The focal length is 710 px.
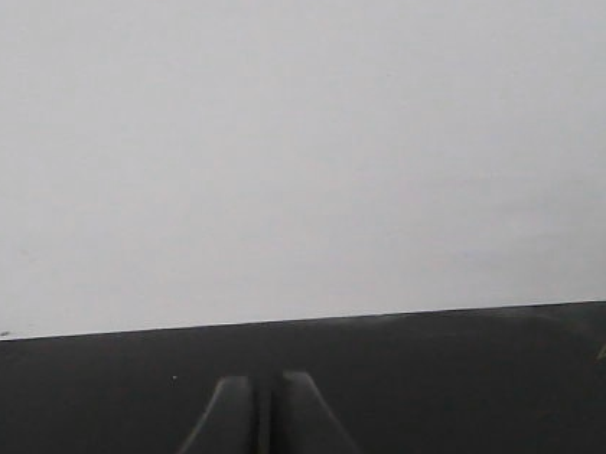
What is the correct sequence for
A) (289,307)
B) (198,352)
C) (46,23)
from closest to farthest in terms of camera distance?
1. (46,23)
2. (198,352)
3. (289,307)

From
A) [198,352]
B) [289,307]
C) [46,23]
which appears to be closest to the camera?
[46,23]

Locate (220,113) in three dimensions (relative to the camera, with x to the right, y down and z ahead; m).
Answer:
(-0.096, -0.131, 0.823)

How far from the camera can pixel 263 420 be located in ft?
0.38

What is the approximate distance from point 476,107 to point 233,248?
0.33 meters

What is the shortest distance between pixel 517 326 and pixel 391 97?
320 mm

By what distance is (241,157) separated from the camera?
84.4 cm

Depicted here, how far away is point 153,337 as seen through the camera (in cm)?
87.9

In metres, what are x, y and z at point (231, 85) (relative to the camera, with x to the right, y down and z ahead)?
(-0.081, -0.160, 0.813)

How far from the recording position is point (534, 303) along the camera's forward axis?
95.4 centimetres

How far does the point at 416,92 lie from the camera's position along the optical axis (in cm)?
83.6

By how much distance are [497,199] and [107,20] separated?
0.50 metres

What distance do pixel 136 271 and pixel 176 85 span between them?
238mm

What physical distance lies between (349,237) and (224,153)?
0.619ft

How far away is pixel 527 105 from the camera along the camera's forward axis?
0.85 meters

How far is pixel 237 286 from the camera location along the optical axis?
0.90 meters

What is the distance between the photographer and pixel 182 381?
0.78m

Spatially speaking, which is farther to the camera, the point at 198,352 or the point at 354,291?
the point at 354,291

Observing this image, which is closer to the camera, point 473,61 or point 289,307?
point 473,61

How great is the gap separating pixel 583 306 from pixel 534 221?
13.5 centimetres

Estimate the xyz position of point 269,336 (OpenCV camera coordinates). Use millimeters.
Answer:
(-41, 136, 874)

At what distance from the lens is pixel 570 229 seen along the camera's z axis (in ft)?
3.02

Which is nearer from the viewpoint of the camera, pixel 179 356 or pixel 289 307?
pixel 179 356
